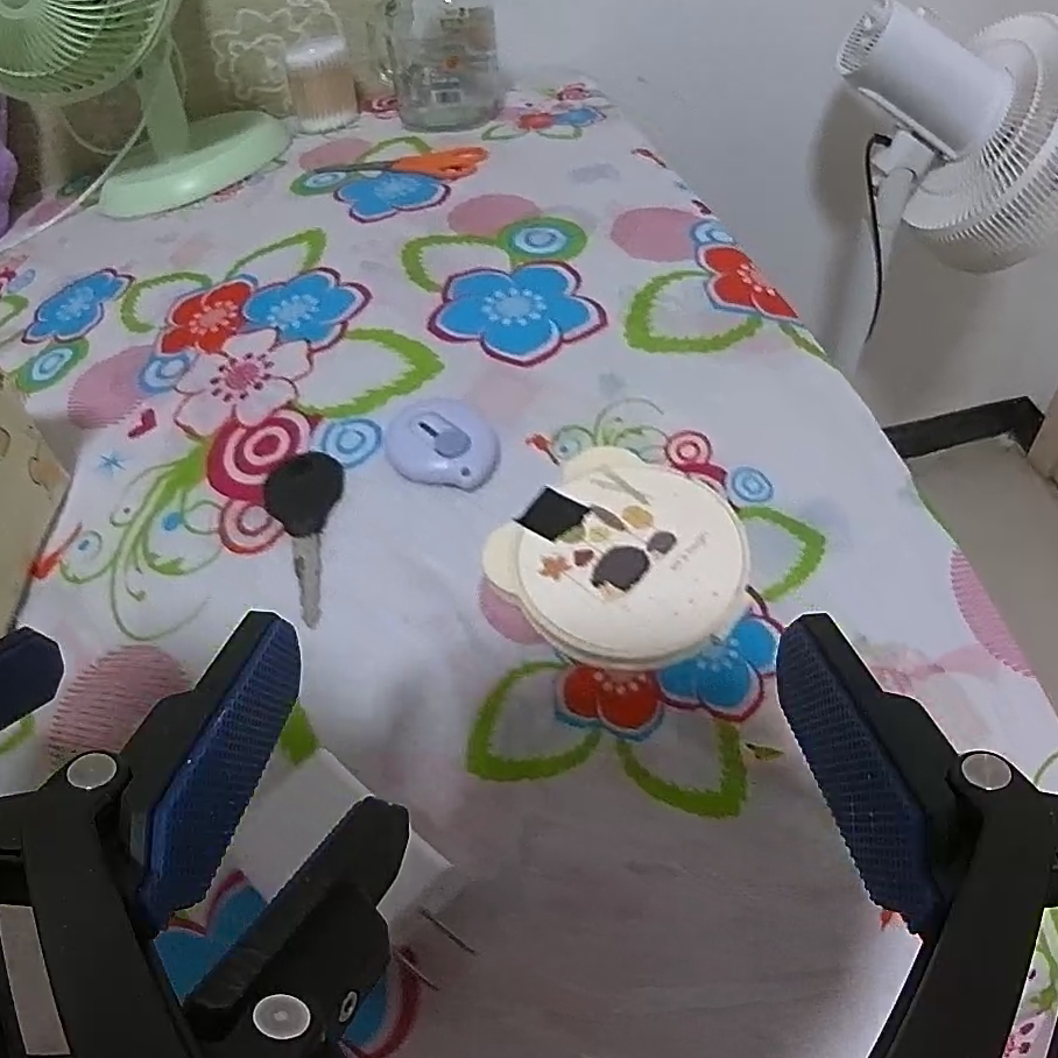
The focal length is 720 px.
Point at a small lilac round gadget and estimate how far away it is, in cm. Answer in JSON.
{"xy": [443, 446], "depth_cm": 25.2}
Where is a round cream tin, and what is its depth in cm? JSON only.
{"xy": [618, 565], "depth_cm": 21.3}
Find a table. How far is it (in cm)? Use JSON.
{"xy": [657, 857], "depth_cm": 15.6}
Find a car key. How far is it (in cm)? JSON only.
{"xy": [305, 507], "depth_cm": 24.6}
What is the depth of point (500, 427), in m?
0.273
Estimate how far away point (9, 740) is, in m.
0.179
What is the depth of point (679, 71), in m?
0.654
